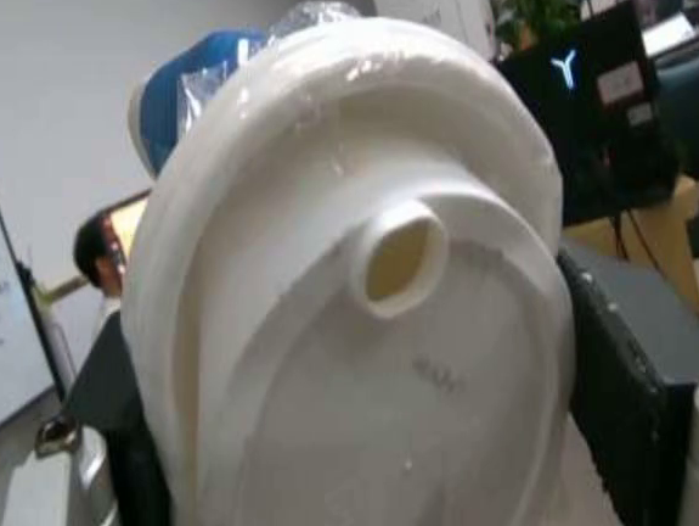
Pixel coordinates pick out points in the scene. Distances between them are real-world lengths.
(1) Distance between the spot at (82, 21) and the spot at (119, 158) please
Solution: around 0.66 metres
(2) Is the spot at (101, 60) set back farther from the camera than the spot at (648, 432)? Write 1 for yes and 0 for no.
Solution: 1
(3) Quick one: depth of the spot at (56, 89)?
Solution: around 3.14 metres
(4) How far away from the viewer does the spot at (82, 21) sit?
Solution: around 3.42 metres
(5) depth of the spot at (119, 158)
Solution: around 3.43 metres
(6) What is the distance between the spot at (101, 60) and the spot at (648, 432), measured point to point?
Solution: around 3.87 metres
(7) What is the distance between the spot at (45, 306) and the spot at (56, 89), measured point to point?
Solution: around 0.96 metres
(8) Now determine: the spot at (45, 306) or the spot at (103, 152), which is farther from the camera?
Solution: the spot at (103, 152)
